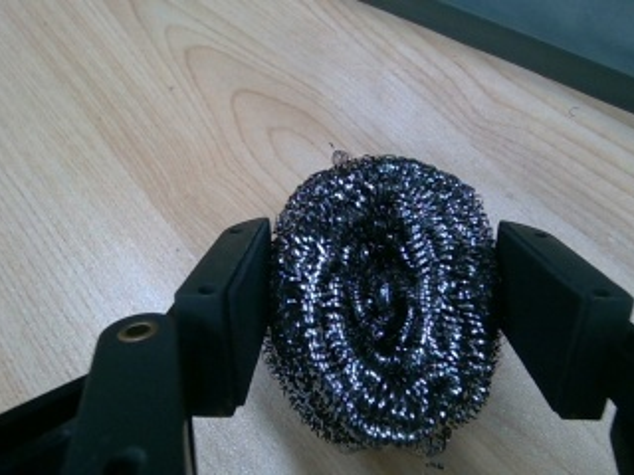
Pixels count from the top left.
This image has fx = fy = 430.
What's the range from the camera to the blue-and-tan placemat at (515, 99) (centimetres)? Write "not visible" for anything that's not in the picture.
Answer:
not visible
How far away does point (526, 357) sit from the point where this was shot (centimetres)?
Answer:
8.2 cm
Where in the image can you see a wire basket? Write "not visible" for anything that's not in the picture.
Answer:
not visible
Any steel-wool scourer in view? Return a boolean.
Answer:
true
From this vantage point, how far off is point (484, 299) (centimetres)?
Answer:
8.5 cm
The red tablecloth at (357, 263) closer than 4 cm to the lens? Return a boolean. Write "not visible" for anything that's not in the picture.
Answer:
not visible
